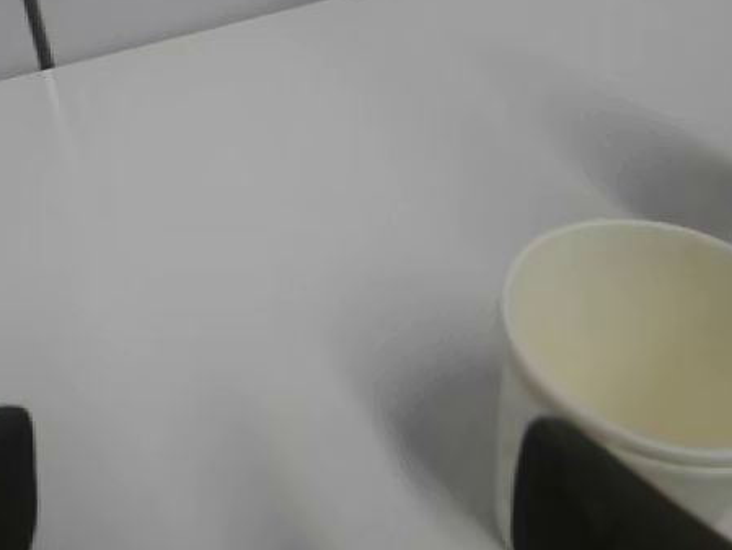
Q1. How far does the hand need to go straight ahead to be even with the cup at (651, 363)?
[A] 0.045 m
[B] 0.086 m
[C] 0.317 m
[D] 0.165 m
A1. [B]

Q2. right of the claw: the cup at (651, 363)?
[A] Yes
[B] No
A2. [A]

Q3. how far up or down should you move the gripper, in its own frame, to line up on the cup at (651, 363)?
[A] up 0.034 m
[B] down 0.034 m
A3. [B]

